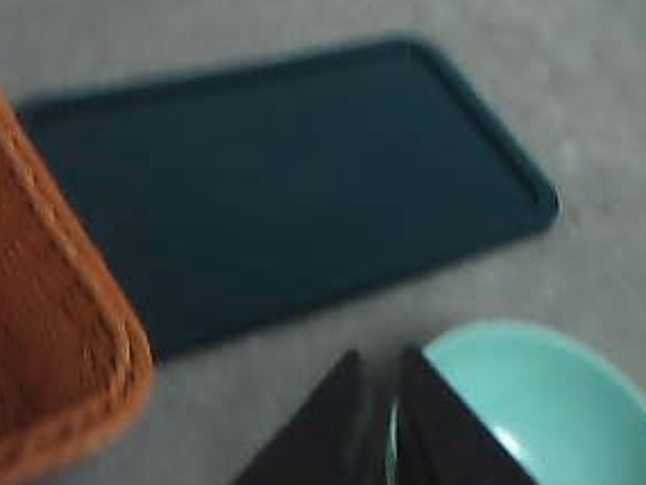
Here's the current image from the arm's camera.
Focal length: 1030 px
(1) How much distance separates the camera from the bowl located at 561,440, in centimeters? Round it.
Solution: 46
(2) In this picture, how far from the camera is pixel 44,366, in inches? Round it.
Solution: 16
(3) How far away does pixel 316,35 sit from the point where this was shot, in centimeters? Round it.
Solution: 63
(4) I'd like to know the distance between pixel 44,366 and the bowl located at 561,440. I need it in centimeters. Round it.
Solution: 22
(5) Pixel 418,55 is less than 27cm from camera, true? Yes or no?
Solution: no
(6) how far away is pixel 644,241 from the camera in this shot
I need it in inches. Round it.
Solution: 23
